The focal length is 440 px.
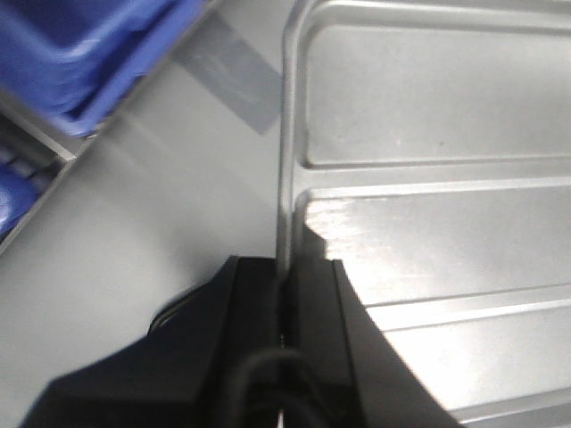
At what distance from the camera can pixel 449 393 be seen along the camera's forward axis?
178mm

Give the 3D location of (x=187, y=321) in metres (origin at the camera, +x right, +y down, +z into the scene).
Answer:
(-0.016, 0.024, 0.081)

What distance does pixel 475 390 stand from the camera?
18.2 cm

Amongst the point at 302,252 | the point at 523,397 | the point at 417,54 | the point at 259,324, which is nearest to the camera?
the point at 259,324

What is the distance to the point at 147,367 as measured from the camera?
6.4cm

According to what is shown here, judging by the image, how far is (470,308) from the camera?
17.0cm

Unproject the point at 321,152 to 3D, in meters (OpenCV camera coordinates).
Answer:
(0.015, -0.014, 0.143)

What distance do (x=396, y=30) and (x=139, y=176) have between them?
908 mm

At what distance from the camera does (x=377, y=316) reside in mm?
162

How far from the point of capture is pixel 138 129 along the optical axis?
97.5 cm

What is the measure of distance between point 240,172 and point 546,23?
90.4 cm

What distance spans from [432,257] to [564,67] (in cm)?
8.9

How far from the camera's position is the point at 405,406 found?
0.06 meters

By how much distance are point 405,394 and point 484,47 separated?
136mm

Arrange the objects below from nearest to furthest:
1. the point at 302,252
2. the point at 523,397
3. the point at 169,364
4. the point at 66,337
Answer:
the point at 169,364, the point at 302,252, the point at 523,397, the point at 66,337

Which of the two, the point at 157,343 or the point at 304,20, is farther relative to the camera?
the point at 304,20

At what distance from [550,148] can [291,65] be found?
0.352ft

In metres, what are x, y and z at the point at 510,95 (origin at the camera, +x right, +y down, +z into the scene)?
(0.086, -0.036, 0.159)

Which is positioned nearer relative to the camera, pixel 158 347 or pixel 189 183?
pixel 158 347

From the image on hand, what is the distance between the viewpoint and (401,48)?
0.15 meters

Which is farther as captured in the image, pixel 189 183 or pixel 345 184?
pixel 189 183

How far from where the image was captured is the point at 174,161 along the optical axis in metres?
0.99

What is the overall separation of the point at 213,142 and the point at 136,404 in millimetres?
970
